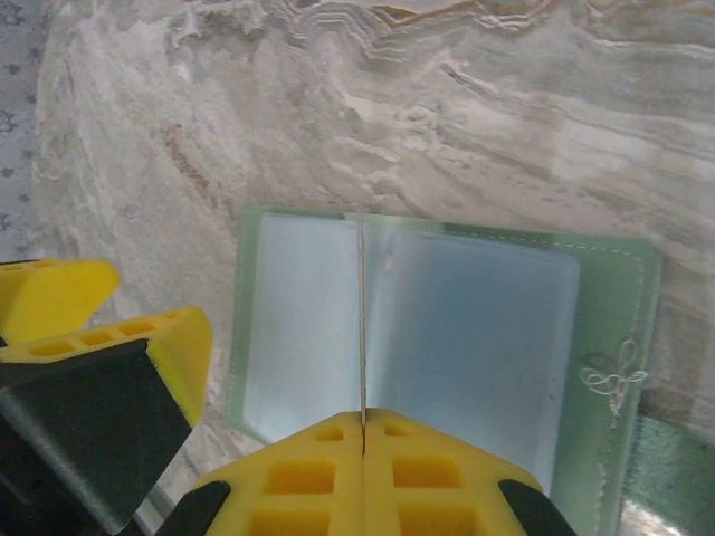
Operator: Does the embroidered butterfly @ (612, 380) lie beyond 0.2 m of the camera? Return a boolean.
Robot: false
Operator: More than 0.4 m between the camera and the surface at (417, 40)? Return a boolean.
Robot: false
Operator: Is the surface at (684, 462) nearer to the point the photo was taken from than the surface at (248, 484)? Return a boolean.
Robot: false
Operator: depth of the surface at (591, 101)
Measure in metres.
Robot: 0.113 m
Operator: Give me the range from the camera to the surface at (656, 284). Measure in metres.
Robot: 0.103 m
Operator: Checking: how far is the surface at (227, 46) from my camera right now (metres)?
Robot: 0.224 m
